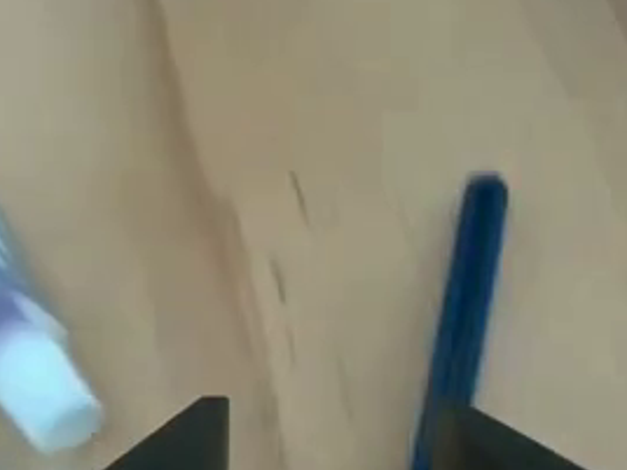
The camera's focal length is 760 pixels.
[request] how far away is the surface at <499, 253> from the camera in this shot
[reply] 17.5 cm
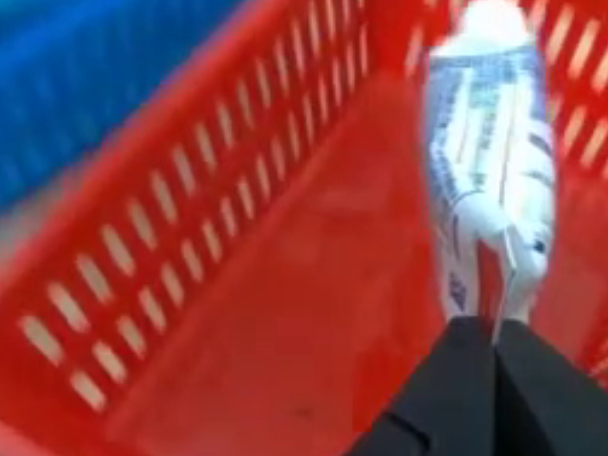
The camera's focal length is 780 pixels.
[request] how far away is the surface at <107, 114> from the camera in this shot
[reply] 20.0 cm
